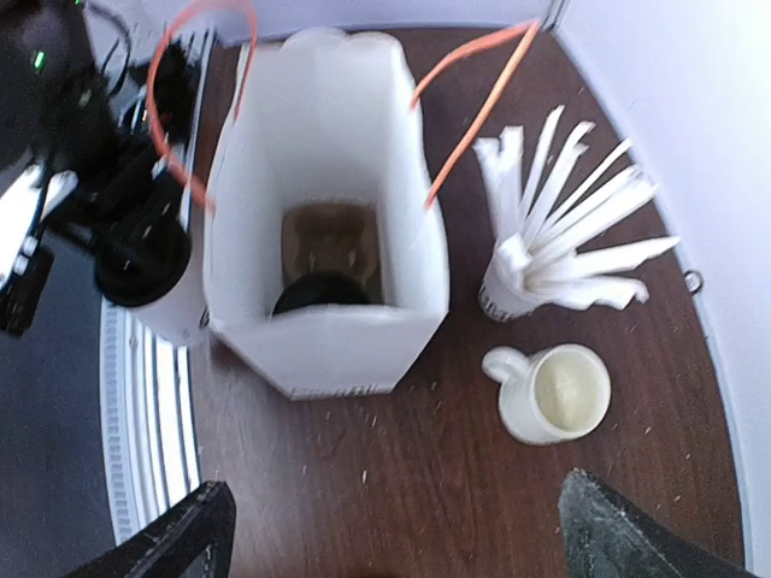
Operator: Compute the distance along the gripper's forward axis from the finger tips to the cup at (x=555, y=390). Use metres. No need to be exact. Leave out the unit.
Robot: 0.29
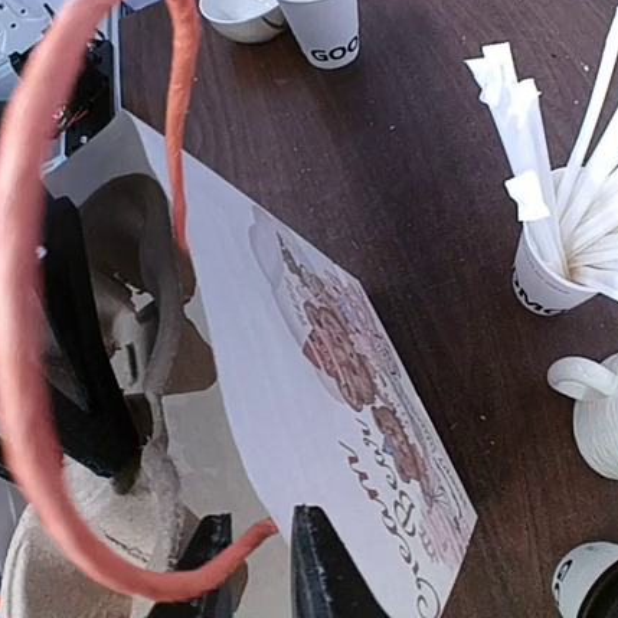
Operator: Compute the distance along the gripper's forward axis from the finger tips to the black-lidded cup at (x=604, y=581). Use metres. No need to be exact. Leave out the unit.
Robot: 0.04
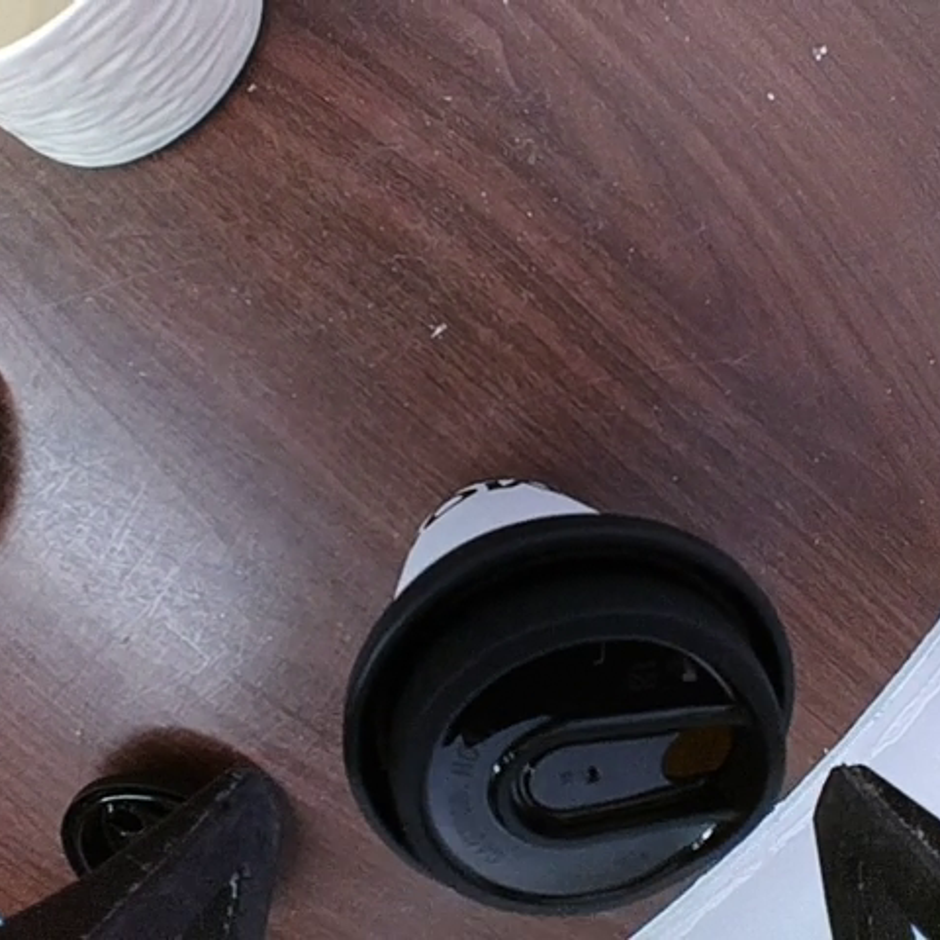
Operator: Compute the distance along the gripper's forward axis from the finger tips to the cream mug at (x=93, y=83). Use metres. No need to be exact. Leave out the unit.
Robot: 0.09
